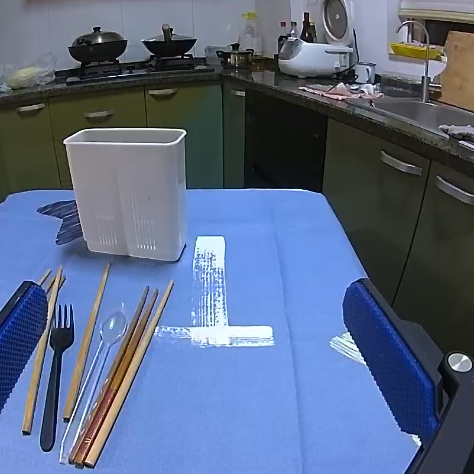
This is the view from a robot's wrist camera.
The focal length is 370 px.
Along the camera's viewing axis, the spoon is 35.4 centimetres out.
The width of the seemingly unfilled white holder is 14.1 centimetres.
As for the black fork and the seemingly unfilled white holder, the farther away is the seemingly unfilled white holder.
